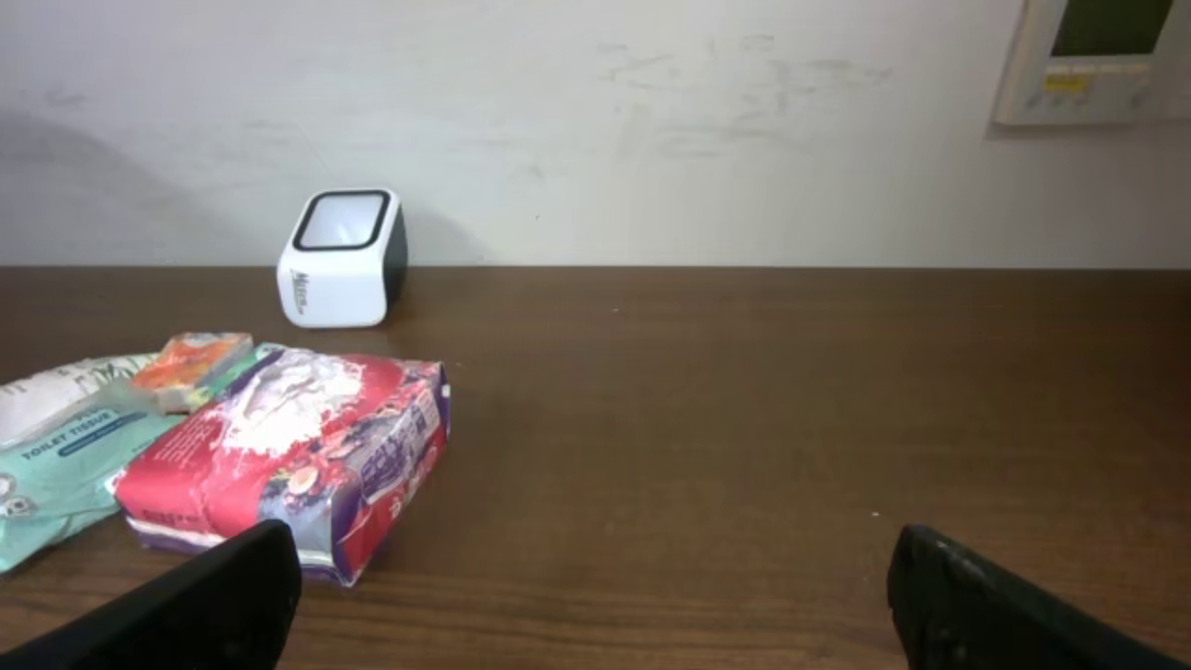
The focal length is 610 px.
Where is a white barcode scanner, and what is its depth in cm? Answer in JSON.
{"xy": [345, 257], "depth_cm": 50.3}
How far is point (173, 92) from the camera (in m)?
0.57
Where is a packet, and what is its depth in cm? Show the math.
Location: (60, 464)
Edge pixels: (47, 418), (102, 516)
Apparent span = √((102 − 47)² + (516 − 418)²) = 112 px
Real span ≈ 6.2 cm
Distance = focal length × real span ÷ apparent span = 610 × 6.2 ÷ 112 = 33.8 cm
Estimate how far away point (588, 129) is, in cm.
56.8
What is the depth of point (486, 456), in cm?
37.4
